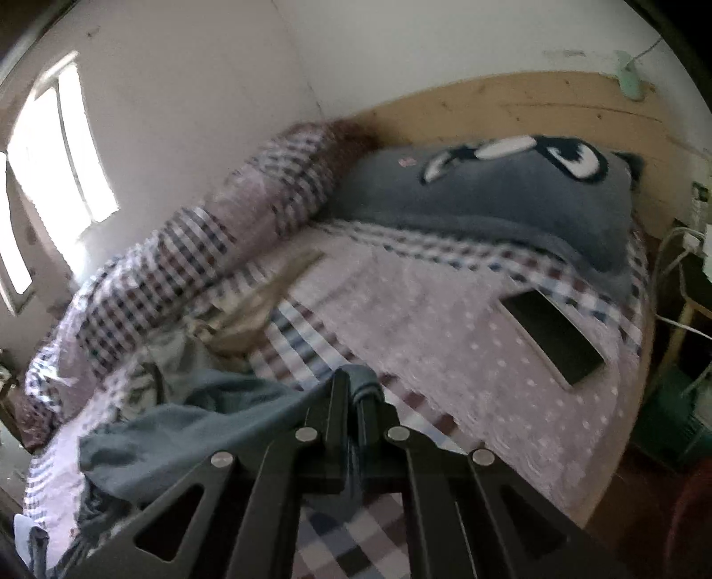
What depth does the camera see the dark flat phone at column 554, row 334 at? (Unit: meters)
0.268 meters
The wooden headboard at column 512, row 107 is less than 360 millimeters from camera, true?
no
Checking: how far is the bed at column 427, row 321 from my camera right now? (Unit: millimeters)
381 millimeters
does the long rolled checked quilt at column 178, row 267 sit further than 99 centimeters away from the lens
no
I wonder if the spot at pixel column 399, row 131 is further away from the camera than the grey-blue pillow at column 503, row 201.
yes
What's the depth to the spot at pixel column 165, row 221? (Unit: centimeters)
102.5 centimeters
